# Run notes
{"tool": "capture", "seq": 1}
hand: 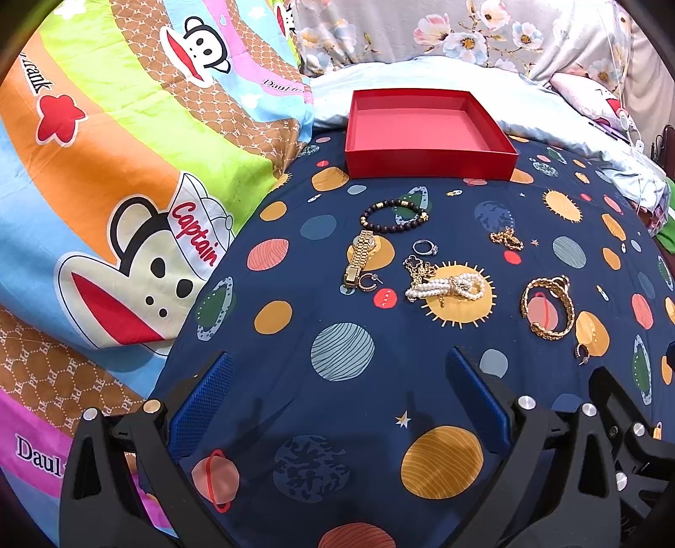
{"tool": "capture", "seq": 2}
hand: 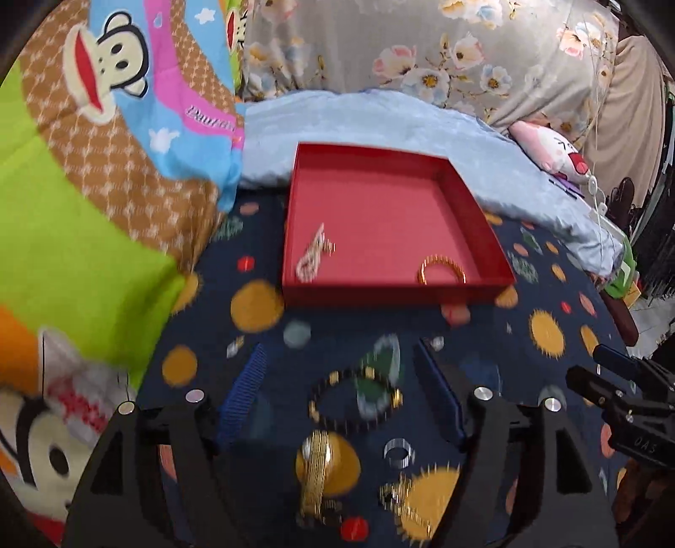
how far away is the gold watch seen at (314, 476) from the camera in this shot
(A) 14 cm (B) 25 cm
A

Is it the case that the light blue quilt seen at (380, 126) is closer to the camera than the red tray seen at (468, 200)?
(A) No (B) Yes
A

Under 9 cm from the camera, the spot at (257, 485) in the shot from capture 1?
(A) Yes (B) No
B

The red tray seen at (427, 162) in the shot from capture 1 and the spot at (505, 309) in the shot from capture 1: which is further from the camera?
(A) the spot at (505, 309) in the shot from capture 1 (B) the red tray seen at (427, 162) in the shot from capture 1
B

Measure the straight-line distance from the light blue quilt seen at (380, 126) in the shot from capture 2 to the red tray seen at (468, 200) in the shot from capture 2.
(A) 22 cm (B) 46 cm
B

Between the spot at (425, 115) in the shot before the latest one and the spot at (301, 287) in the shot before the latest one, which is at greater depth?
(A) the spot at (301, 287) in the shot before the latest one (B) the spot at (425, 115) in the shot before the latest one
B

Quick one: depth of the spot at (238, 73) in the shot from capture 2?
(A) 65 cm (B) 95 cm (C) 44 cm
A

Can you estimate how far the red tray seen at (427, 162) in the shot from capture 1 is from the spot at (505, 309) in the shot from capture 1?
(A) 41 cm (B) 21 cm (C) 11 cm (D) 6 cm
B

